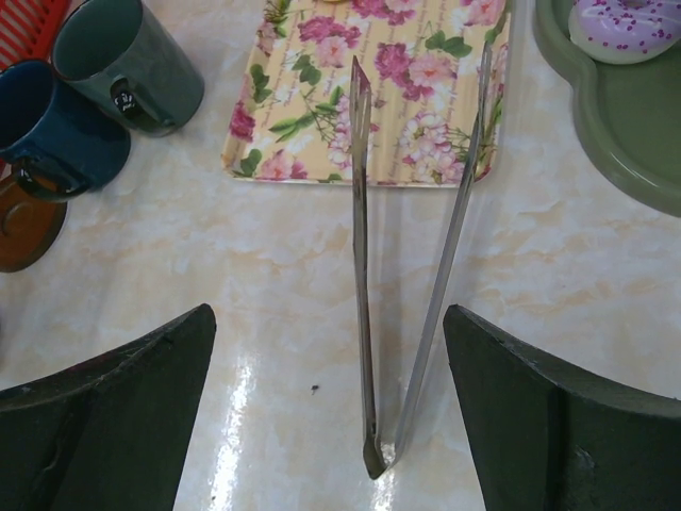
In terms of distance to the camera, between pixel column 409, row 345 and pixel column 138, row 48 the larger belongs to pixel column 138, row 48.
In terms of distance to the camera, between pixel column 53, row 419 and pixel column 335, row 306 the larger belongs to pixel column 335, row 306.
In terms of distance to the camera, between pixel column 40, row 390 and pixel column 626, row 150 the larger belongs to pixel column 626, row 150.
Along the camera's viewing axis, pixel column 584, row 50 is 0.275 m out.
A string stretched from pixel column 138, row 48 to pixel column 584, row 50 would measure 0.319 m.
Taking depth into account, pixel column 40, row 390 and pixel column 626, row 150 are 0.308 m apart.
